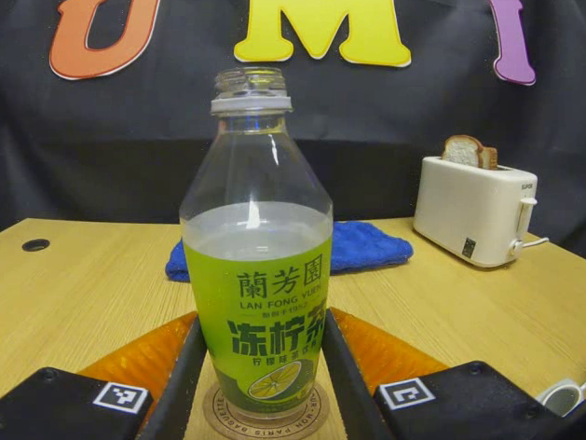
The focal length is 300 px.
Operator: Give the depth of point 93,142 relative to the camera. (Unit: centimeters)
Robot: ~45.1 cm
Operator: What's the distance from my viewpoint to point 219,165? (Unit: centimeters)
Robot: ~9.9 cm
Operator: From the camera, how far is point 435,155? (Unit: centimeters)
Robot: ~55.9 cm
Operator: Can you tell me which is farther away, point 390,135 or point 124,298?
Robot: point 390,135
